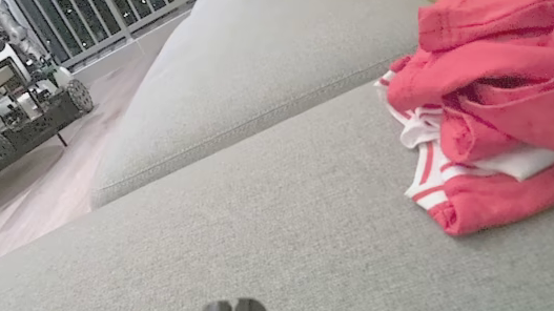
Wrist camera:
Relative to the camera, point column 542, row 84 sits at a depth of 9.0 inches.
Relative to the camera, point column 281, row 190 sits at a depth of 14.0 inches.
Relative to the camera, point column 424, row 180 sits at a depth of 11.4 inches.
